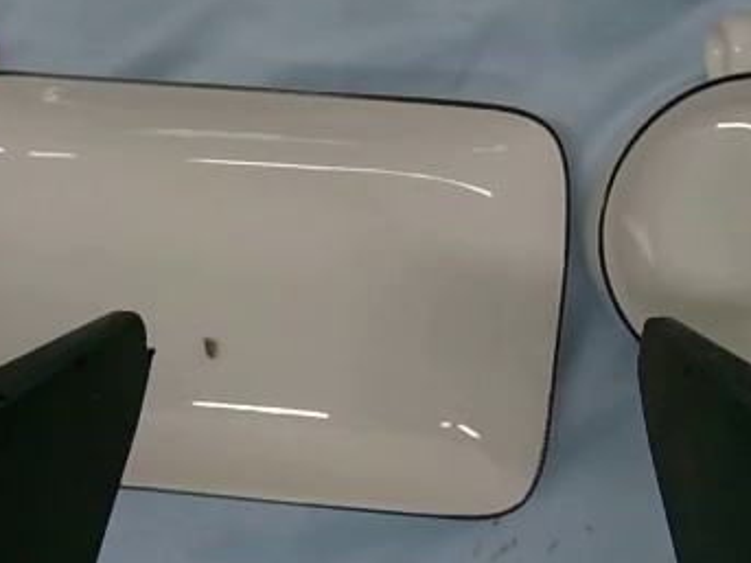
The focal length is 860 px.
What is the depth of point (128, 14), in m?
0.337
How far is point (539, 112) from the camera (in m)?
0.330
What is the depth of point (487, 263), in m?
0.317
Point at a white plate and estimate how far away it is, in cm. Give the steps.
Position in the image: (342, 266)
Endpoints: (216, 494), (242, 91)
Size in the image = √((242 - 216)² + (494 - 91)²) = 404 px
True size ≈ 15.3 cm
Depth = focal length · true size / size in the image = 860 · 15.3 / 404 = 32.6 cm
